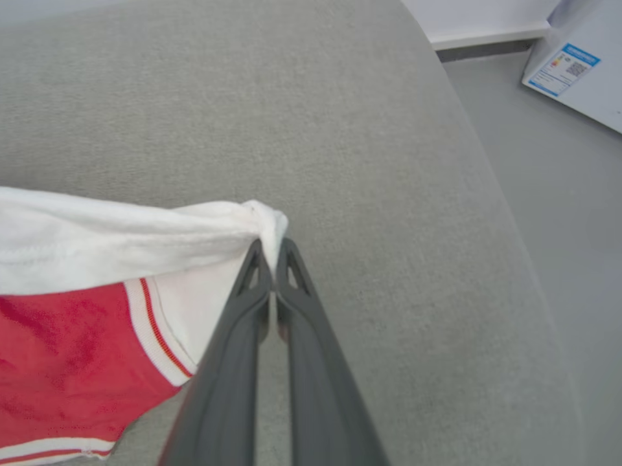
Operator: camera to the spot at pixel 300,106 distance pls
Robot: 26.1 centimeters
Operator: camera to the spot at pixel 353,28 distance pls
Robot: 30.6 centimeters
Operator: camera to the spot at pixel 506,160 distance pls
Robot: 69.1 centimeters
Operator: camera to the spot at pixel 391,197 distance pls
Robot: 24.6 centimeters
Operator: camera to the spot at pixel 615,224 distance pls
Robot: 65.0 centimeters
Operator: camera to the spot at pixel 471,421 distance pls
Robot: 20.1 centimeters
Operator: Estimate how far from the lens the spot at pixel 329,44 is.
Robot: 29.2 centimeters
